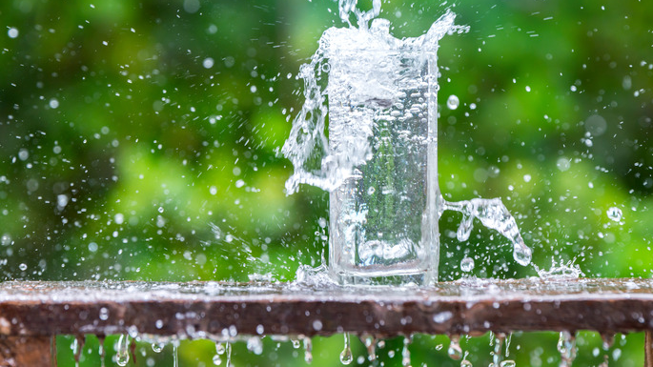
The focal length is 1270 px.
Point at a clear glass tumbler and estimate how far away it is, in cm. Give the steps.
Location: (388, 169)
Opposite edges: (384, 50), (386, 283)
Size in pixels = √((386 - 384)² + (283 - 50)²) = 233 px
True size ≈ 14.0 cm
Distance = focal length · true size / size in pixels = 1270 · 14.0 / 233 = 76.3 cm
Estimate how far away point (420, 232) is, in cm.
77.1
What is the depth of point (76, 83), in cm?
111.9
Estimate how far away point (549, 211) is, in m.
1.106
